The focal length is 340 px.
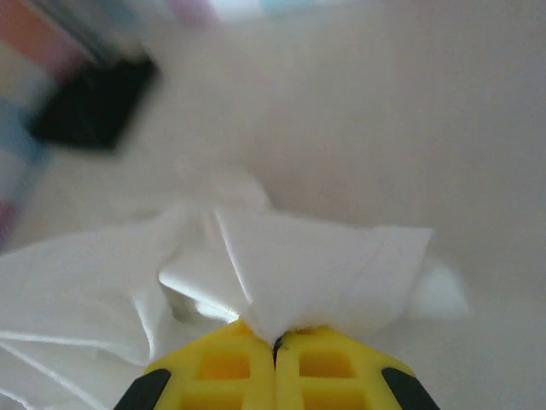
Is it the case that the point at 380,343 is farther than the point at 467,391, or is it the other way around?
the point at 380,343

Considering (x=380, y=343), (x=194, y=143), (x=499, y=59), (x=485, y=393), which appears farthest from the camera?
(x=194, y=143)

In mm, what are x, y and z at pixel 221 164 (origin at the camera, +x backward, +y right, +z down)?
(-420, -60, -52)

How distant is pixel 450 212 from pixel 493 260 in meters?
0.05

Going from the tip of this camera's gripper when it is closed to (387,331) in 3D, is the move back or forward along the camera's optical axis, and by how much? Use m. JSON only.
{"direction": "forward", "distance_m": 0.178}

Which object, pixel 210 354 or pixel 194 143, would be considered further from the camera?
pixel 194 143

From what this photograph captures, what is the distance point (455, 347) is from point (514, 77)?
241mm

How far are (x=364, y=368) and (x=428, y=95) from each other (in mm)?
331

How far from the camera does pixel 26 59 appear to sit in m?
0.63

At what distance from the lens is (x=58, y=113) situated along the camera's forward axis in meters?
0.58

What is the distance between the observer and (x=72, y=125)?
550 millimetres

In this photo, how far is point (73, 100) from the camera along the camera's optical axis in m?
0.57

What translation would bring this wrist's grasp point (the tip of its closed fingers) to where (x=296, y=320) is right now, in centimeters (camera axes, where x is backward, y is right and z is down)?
(0.9, 0.5, -0.6)

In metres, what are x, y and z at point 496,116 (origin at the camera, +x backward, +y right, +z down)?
(-0.293, 0.200, -0.079)

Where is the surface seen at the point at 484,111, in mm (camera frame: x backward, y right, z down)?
(-299, 194, -85)

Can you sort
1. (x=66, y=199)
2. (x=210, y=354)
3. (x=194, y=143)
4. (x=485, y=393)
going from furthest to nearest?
1. (x=66, y=199)
2. (x=194, y=143)
3. (x=485, y=393)
4. (x=210, y=354)

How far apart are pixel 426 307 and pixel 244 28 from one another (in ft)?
1.47

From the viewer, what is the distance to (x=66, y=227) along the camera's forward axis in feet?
1.71

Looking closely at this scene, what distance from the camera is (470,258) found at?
263mm

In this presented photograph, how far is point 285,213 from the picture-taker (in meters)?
0.35

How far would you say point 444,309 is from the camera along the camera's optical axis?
0.26 m

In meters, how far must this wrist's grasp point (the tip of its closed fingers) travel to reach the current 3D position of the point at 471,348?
0.22

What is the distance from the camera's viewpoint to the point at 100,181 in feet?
1.72

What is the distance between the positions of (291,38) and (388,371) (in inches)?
18.14

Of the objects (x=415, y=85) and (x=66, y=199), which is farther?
(x=66, y=199)

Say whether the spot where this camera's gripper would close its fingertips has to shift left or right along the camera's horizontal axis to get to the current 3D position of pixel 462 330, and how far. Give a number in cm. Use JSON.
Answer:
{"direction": "right", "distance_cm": 14.3}

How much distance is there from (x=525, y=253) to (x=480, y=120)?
12.3cm
